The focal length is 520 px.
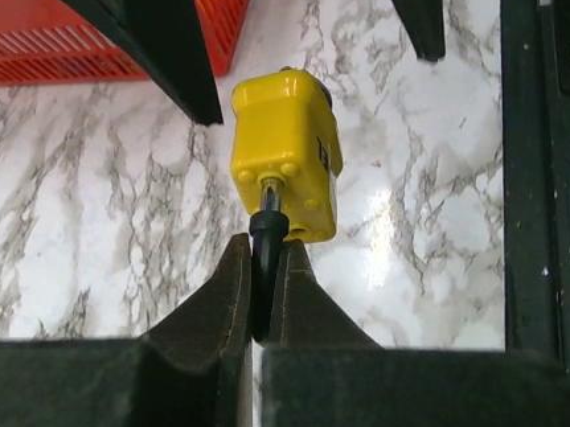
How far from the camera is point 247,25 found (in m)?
0.599

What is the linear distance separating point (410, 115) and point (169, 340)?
439 millimetres

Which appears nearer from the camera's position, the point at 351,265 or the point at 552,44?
the point at 351,265

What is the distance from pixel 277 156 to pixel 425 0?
0.060 metres

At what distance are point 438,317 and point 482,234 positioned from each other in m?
0.077

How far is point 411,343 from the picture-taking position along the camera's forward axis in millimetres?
399

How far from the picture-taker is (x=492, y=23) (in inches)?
19.63

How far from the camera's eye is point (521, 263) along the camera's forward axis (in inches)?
15.83

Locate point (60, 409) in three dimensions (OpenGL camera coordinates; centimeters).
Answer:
(-1.4, -1.2, -3.2)

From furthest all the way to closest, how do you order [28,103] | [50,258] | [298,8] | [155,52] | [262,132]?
[28,103] > [298,8] > [50,258] > [155,52] > [262,132]

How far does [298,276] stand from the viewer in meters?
0.112

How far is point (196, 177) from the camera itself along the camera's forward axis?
52.7cm

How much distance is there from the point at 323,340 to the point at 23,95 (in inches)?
27.75

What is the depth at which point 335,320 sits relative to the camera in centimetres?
8.8

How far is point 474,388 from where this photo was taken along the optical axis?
0.033 meters

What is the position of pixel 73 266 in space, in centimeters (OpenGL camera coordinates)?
(-21.3, -5.3, -52.6)

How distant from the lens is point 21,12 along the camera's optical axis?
0.506 meters

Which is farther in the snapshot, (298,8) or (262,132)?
(298,8)

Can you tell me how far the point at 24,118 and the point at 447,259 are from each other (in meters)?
0.537

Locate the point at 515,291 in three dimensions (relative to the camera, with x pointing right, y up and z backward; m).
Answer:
(0.176, -0.060, -0.395)

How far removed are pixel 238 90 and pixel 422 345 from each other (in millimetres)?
300

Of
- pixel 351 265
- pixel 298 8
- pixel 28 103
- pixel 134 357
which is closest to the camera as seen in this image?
pixel 134 357
